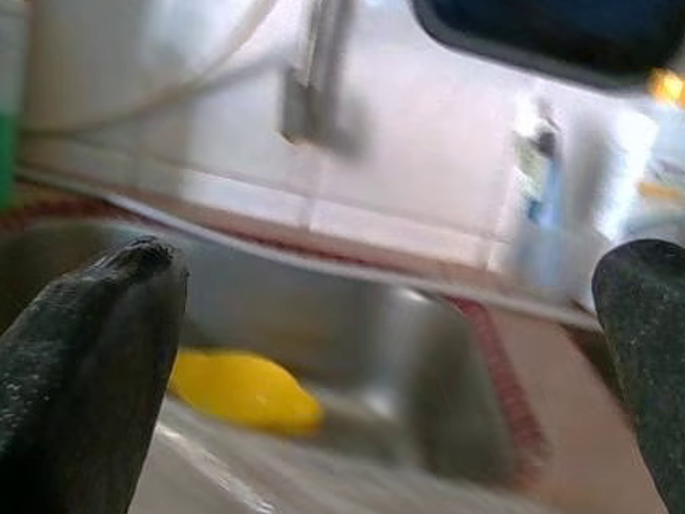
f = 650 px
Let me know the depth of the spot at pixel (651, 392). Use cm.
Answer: 8.7 centimetres
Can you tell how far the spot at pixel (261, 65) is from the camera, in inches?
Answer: 25.4 inches
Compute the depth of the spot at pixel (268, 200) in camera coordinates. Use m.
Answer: 0.679 metres
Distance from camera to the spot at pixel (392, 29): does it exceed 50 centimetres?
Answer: yes
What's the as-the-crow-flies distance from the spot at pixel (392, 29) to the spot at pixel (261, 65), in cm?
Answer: 13.5 centimetres
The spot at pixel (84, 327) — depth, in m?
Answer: 0.069 metres
